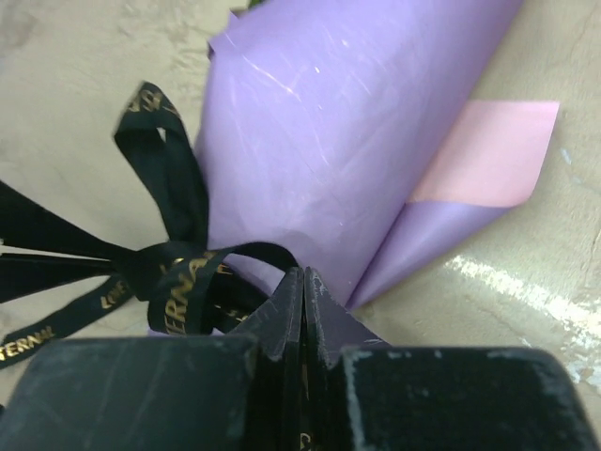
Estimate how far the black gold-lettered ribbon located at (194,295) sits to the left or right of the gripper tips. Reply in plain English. The sideways correction needed to align the end effector with the black gold-lettered ribbon located at (194,295) is 4.6 centimetres to the left.
